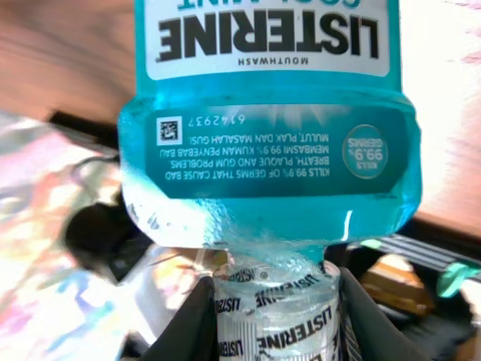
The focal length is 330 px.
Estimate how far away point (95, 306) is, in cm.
112.2
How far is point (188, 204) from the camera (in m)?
0.071
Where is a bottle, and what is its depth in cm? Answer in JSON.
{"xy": [270, 131], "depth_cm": 6.7}
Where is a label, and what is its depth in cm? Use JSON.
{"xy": [252, 150], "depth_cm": 6.8}
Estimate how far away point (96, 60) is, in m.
0.296
